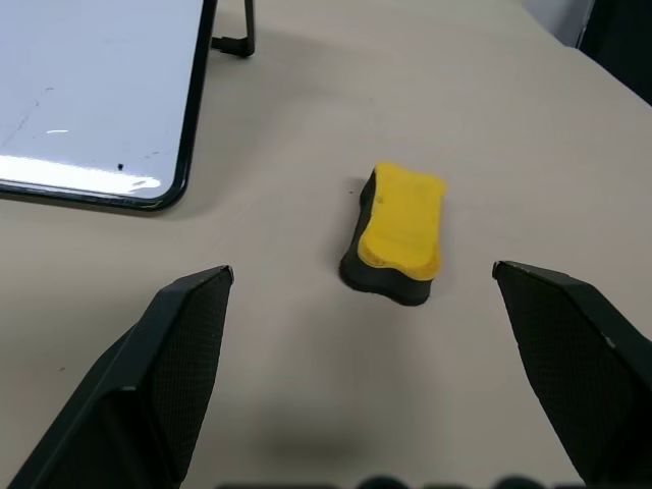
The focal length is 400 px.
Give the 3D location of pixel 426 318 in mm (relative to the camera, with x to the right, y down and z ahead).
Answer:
(42, 30, 161)

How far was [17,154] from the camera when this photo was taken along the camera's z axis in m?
0.149

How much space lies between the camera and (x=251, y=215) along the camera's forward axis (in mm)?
178

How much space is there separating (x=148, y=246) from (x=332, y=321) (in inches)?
3.05

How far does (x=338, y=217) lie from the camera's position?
7.50 inches

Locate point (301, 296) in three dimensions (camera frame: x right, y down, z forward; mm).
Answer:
(-8, 21, 157)

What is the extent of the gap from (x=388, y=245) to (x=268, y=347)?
2.41 inches

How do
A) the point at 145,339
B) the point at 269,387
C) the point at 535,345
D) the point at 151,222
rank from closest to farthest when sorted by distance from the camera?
the point at 145,339 < the point at 535,345 < the point at 269,387 < the point at 151,222

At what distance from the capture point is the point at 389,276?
0.517 feet

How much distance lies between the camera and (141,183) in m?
0.156

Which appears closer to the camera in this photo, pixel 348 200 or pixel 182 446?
pixel 182 446

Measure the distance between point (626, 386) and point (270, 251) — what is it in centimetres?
12.9

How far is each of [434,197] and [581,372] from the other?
12.5cm

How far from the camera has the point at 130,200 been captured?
0.155 meters

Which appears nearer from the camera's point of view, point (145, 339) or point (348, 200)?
point (145, 339)

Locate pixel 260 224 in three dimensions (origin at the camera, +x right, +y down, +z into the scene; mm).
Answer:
(-26, -9, 176)

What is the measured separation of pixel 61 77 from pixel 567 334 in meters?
0.188

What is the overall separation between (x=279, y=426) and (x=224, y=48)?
23.6 cm

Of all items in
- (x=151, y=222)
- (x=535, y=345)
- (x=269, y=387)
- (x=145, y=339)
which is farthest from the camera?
(x=151, y=222)

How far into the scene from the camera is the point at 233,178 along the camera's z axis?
18.9 cm

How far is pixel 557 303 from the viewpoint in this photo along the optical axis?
0.077 meters

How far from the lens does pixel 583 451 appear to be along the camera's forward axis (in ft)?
0.228

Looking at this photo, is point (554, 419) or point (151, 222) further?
point (151, 222)
